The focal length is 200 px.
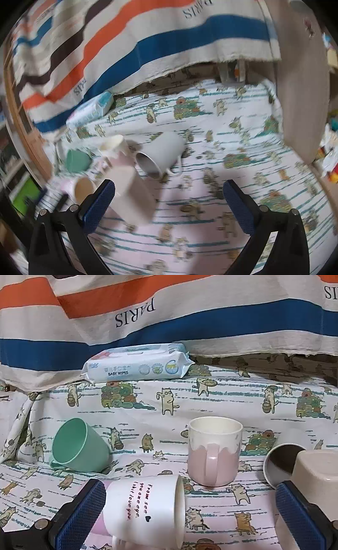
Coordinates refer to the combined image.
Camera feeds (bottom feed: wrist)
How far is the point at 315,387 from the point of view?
13.76 inches

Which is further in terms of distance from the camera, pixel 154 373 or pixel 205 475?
pixel 154 373

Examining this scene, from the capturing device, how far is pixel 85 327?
0.413 m

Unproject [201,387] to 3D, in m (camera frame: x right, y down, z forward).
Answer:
(0.059, -0.045, 0.363)

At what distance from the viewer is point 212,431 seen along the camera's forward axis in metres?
0.317

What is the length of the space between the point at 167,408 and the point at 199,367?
0.488ft

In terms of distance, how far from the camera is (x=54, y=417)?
1.304 ft

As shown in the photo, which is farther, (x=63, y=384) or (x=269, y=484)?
(x=63, y=384)

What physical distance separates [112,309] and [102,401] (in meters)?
0.212

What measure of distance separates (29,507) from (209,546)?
26.1 centimetres

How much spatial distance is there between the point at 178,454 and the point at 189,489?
10.7 centimetres

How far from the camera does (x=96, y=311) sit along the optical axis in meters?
0.396

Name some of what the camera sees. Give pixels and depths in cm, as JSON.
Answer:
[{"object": "glossy white mug", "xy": [142, 510], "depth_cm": 15.9}, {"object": "squarish beige cup", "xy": [326, 482], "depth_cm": 12.0}]

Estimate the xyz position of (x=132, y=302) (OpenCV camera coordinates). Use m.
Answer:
(-0.091, -0.256, 0.415)

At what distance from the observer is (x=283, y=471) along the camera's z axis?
0.924ft

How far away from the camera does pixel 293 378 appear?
1.373 feet

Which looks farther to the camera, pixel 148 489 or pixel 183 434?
pixel 183 434

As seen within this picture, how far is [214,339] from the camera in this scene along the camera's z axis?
405mm
